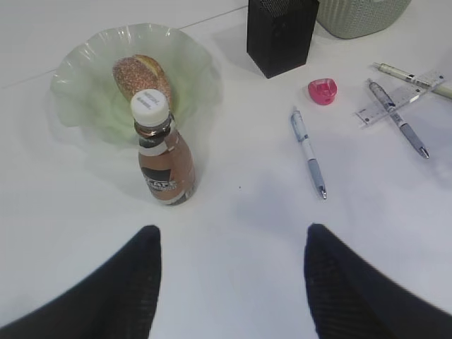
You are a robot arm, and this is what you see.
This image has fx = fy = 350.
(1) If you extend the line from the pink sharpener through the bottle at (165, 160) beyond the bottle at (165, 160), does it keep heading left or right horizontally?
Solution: Left.
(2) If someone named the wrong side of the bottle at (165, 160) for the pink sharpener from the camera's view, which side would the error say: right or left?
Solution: Left.
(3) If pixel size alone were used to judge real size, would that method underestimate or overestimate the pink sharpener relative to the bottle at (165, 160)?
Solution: Underestimate.
